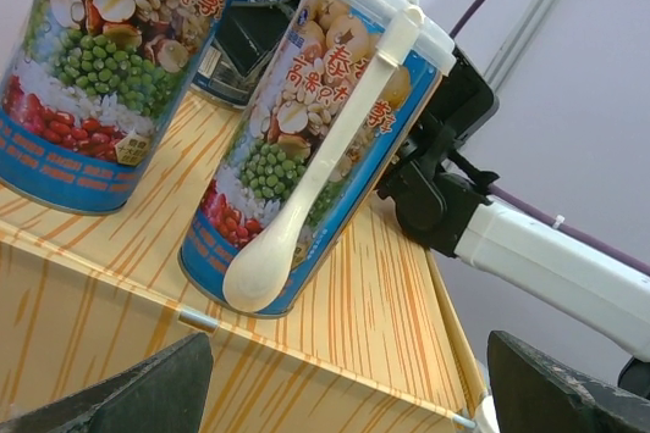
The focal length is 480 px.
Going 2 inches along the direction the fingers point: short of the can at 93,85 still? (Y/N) Y
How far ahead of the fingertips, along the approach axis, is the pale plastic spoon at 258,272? The forward distance from the fingertips along the gripper's pointing direction to the pale plastic spoon is 2 inches.
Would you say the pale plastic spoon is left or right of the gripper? The pale plastic spoon lies to the gripper's left.
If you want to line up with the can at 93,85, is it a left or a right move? Horizontally, the can at 93,85 is offset from the gripper to the left.
